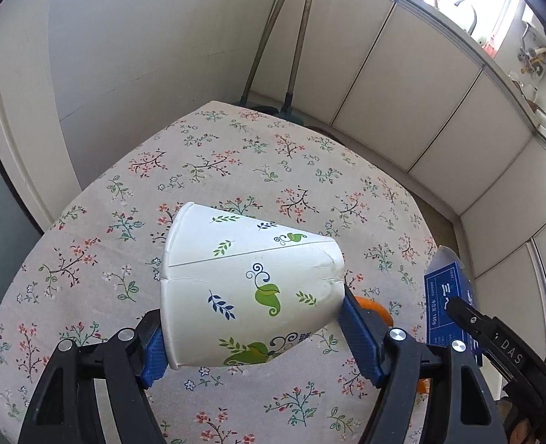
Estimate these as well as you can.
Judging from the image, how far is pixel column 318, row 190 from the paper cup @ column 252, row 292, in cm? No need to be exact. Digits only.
25

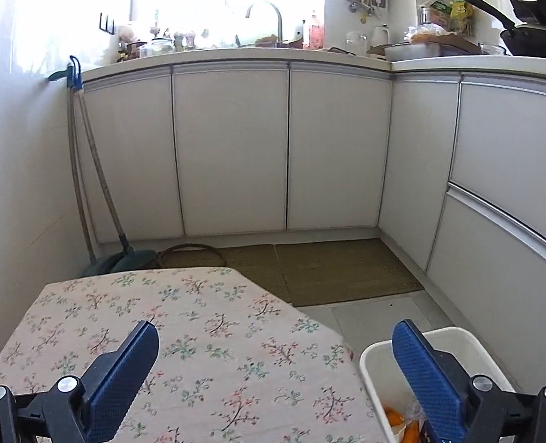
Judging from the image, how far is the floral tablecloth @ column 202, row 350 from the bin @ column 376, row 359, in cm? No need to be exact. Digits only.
26

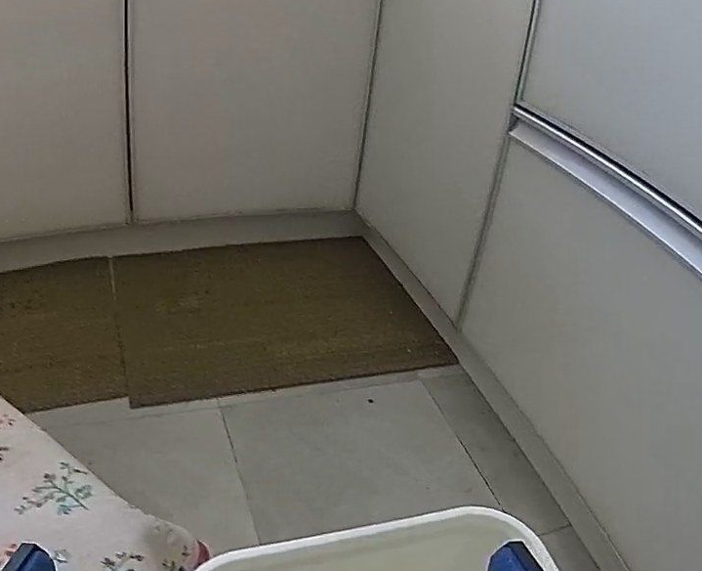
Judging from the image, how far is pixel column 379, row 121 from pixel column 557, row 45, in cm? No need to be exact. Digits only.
45

